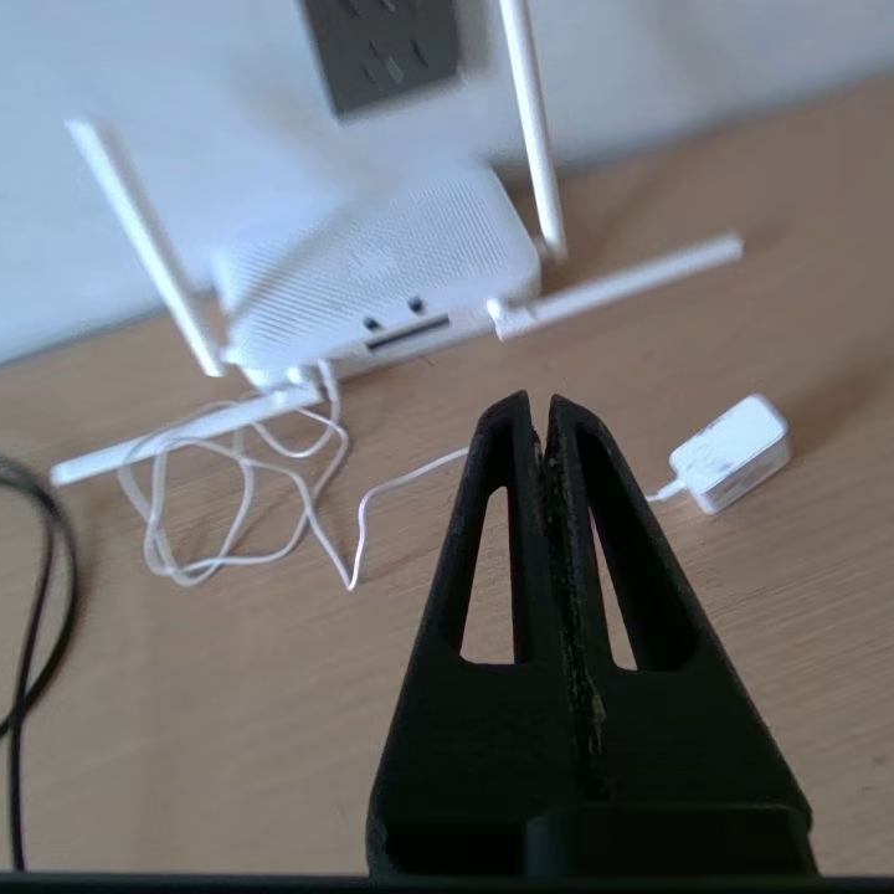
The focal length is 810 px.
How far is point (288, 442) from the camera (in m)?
0.513
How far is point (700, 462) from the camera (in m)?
0.420
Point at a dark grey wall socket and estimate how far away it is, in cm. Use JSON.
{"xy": [383, 39], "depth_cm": 47.0}
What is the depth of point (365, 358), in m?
0.524
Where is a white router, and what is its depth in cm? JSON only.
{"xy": [376, 283], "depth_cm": 52.7}
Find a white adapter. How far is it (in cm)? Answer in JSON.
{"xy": [730, 457], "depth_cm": 41.5}
